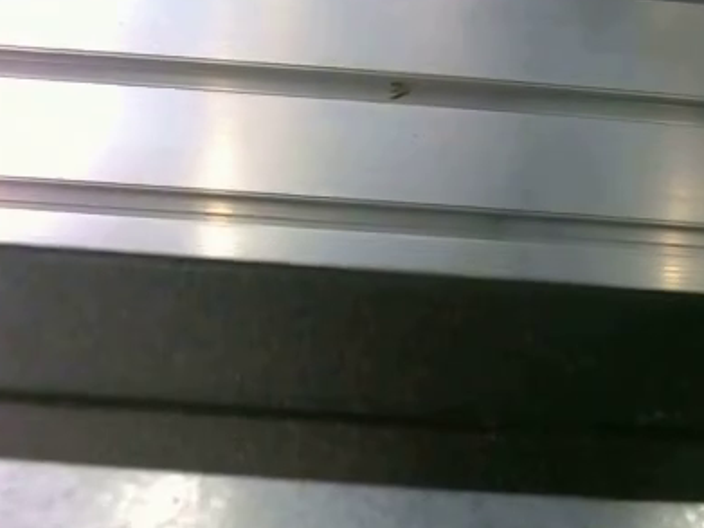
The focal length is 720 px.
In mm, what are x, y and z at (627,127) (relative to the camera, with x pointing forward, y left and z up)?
(216, -85, 43)

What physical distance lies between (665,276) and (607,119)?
52mm

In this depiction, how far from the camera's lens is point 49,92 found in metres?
0.228

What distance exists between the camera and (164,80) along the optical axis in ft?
0.750

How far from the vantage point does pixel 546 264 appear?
21.4cm

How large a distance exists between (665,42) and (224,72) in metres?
0.137

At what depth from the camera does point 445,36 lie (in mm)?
222

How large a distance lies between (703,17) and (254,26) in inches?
5.51

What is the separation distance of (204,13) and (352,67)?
0.048 m

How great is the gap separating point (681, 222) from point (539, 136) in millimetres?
51

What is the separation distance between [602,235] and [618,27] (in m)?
0.065

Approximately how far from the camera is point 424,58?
0.729ft

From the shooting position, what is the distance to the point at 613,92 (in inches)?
8.49

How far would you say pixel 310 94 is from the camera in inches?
8.94

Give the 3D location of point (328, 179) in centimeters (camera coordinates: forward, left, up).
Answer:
(22.1, 0.7, 2.6)

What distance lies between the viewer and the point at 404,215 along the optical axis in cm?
22.0

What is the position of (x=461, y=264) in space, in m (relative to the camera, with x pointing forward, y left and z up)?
(0.215, -0.033, 0.000)

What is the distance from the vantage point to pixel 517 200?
216 millimetres
